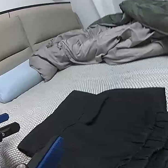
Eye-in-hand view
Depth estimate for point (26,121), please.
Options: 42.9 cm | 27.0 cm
42.9 cm
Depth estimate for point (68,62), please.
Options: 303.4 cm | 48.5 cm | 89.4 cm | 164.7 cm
89.4 cm
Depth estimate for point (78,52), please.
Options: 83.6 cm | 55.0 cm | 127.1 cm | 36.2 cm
83.6 cm
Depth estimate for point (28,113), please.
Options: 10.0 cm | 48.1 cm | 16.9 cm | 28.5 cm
48.1 cm
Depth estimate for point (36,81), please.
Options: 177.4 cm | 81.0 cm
81.0 cm
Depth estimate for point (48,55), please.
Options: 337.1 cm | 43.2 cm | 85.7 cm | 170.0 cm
85.7 cm
